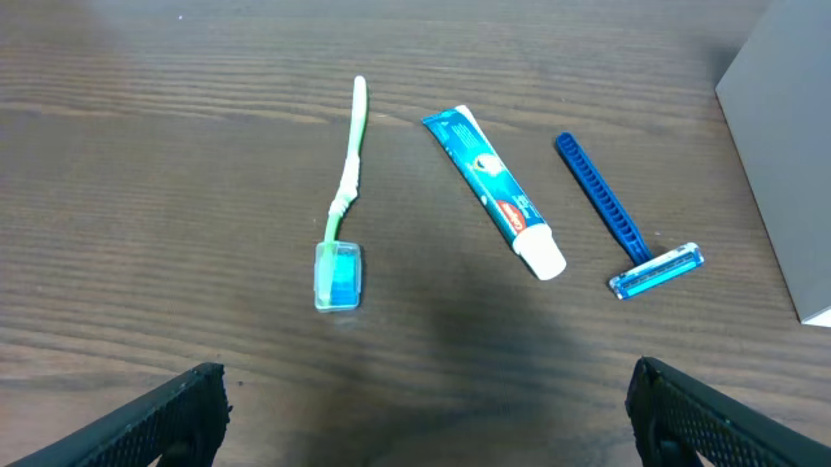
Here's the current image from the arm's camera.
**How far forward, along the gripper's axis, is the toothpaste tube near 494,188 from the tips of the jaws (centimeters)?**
15.4 cm more.

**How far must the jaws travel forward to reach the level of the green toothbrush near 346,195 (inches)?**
6.7 in in the pointing direction.

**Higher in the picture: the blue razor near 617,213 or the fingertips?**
In the picture, the blue razor near 617,213 appears higher than the fingertips.

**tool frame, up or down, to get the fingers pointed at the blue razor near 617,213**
Move down.

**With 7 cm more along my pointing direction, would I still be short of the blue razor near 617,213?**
yep

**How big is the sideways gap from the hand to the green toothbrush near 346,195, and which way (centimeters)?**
That's 4.3 cm to the left.

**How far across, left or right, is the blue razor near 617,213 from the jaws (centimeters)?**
11.4 cm to the right.

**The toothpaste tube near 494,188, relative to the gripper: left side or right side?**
Right.

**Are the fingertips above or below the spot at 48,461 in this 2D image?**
The fingertips appear above the spot at 48,461 in the 2D image.

